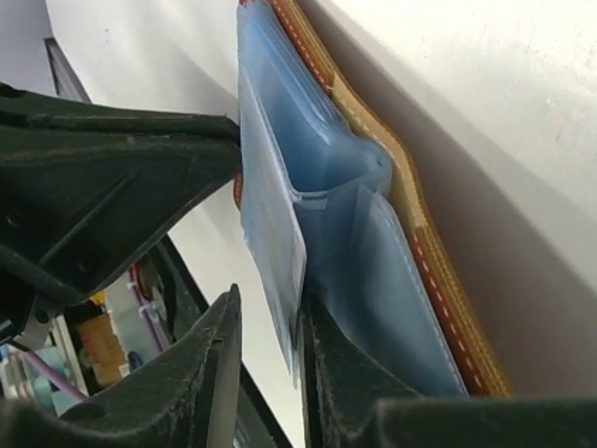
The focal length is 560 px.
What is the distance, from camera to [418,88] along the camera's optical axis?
0.117m

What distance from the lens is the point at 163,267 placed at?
1.331 feet

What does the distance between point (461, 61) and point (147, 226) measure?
0.133 meters

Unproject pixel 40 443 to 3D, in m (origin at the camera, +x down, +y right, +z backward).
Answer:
(0.016, -0.019, -0.041)

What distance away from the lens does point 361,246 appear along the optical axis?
119 millimetres

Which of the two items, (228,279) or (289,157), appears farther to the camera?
(228,279)

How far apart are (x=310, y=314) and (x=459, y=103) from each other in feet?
0.180

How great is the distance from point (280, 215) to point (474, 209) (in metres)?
0.047

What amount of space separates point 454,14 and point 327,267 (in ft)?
0.199

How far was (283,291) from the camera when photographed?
15.3cm

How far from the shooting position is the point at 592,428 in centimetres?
3.3

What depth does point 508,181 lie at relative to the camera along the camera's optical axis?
103mm

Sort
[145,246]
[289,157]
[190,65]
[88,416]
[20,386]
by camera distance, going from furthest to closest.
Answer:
[20,386], [190,65], [145,246], [289,157], [88,416]

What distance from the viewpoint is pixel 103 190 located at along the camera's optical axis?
0.188 meters

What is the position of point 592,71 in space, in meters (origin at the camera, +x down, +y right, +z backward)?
(-0.023, 0.044, -0.083)

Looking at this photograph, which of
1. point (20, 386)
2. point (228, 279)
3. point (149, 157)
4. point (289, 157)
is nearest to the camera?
point (289, 157)

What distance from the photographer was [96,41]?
39.1 cm

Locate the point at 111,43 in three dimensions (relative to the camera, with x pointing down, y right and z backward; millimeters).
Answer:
(-115, -120, -353)

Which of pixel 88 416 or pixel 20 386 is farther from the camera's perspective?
pixel 20 386

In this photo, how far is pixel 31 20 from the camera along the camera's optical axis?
615mm

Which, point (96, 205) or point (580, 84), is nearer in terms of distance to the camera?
point (580, 84)

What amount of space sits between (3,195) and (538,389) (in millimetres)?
168
